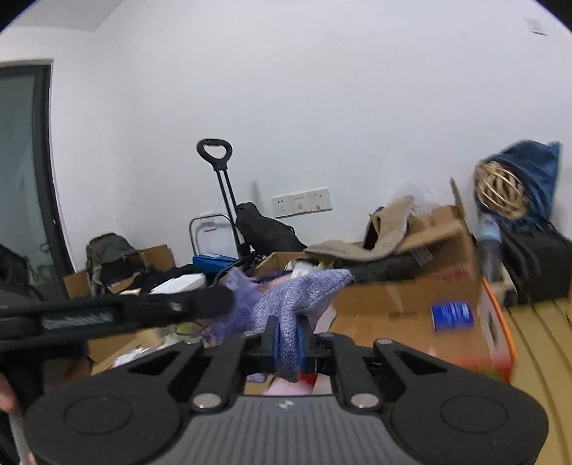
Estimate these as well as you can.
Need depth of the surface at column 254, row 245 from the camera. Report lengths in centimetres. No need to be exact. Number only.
95
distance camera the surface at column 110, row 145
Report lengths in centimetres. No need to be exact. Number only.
152
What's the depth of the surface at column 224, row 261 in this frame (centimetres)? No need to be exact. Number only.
122
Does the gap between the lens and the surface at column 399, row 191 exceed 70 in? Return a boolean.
false
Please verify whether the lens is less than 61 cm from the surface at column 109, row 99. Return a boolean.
false
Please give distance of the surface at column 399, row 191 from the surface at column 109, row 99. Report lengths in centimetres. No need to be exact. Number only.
195
